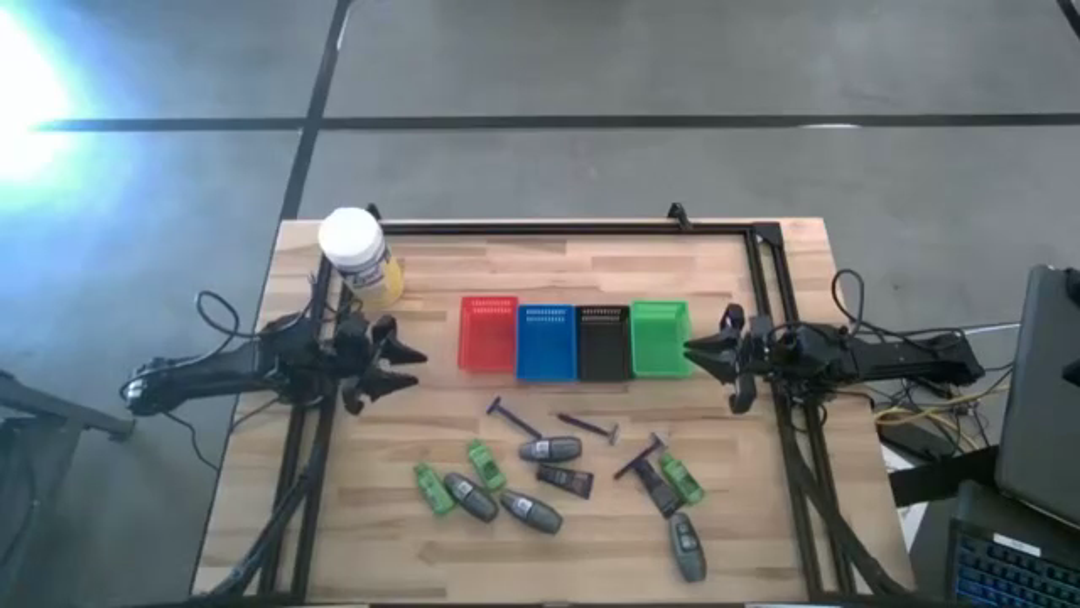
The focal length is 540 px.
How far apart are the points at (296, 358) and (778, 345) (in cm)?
72.2
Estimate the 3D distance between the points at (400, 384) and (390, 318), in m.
0.131
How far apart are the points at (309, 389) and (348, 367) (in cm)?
13.6
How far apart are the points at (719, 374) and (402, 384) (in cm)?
50.7
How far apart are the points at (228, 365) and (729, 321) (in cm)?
82.4
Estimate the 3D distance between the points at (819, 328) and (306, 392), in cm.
82.8
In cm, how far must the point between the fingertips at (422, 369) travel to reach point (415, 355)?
3.0
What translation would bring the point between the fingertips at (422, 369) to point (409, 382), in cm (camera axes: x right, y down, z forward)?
-1.6, 1.8, -2.3
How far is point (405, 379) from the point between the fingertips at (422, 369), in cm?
3.7
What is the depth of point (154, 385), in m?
0.848
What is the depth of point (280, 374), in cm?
83.2
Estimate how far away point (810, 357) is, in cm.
78.9
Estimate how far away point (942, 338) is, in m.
0.866
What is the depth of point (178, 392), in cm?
90.2
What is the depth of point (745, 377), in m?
0.807
